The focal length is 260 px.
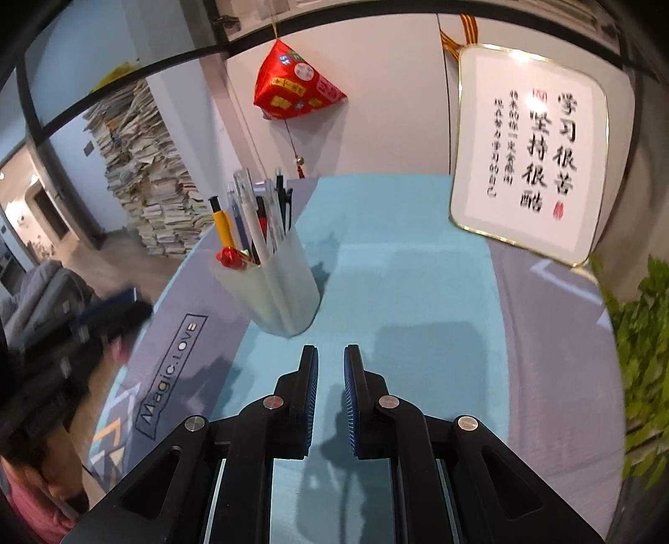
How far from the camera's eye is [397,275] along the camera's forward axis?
10.37 inches

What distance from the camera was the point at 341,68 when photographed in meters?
0.417

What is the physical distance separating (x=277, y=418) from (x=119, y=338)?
0.102 m

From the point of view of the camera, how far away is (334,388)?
20.0cm

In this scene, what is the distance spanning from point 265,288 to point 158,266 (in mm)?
1603

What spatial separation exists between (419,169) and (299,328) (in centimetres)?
53.4

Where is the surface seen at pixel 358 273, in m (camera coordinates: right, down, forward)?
(0.028, -0.013, 0.275)

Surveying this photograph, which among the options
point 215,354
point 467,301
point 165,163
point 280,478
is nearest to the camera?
point 280,478

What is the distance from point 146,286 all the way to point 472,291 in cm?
165.2

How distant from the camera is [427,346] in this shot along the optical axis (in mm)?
206

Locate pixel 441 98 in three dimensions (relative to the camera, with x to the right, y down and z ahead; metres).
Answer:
(0.235, -0.405, 0.412)

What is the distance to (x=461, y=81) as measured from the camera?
202 millimetres

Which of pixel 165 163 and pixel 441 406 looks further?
pixel 165 163

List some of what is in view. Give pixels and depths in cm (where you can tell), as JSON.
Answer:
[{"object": "red ornament", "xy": [293, 90], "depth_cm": 39.2}, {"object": "framed calligraphy", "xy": [531, 155], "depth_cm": 19.4}, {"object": "cup", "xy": [278, 289], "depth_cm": 19.4}, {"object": "red clip", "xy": [228, 256], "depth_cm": 15.7}, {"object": "plant", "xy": [640, 356]}]

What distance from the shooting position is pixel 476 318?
0.210m

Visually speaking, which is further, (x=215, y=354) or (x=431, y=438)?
(x=215, y=354)

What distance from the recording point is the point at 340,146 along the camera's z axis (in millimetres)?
587

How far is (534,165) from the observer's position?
0.647 ft
